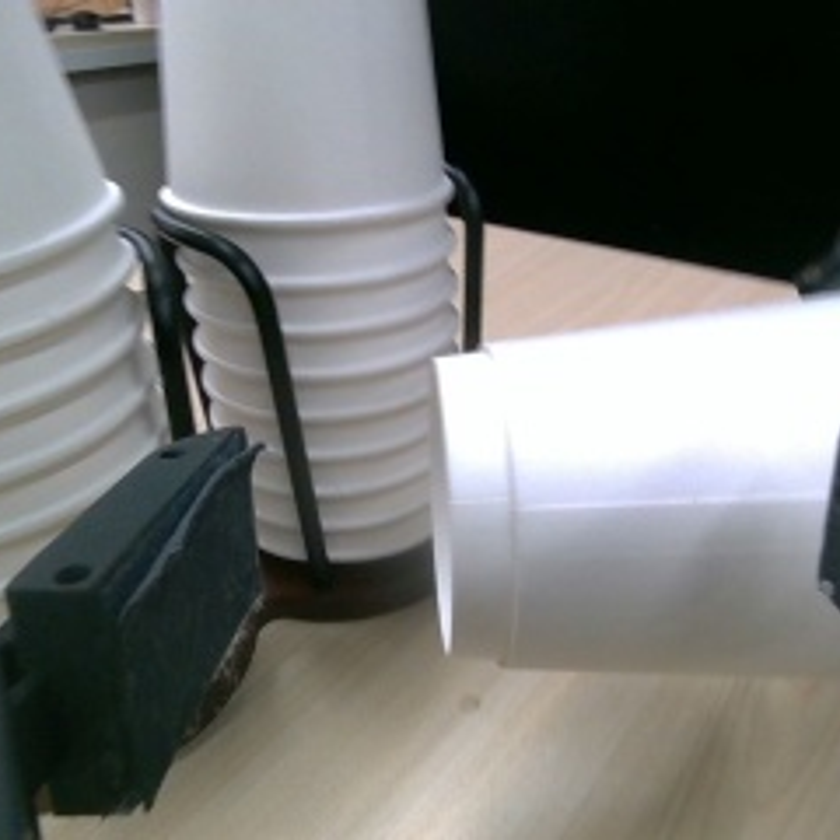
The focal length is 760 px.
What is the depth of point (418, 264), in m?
0.226
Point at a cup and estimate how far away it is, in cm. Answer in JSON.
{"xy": [638, 439], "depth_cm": 12.4}
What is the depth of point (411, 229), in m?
0.222
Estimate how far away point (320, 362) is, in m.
0.221
